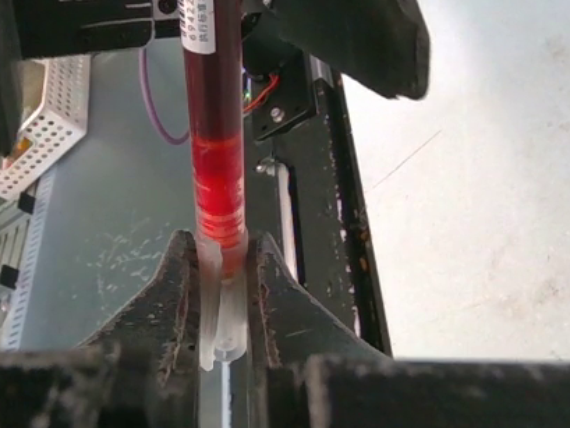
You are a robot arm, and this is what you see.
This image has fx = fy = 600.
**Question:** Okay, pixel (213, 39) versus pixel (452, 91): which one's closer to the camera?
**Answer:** Should be pixel (213, 39).

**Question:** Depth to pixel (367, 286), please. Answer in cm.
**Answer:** It's roughly 46.1 cm from the lens.

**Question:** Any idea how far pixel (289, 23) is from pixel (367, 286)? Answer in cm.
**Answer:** Just about 32.3 cm.

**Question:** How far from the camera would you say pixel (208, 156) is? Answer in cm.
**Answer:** I'd estimate 10.7 cm.

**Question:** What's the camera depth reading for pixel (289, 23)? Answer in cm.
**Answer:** Approximately 16.1 cm.

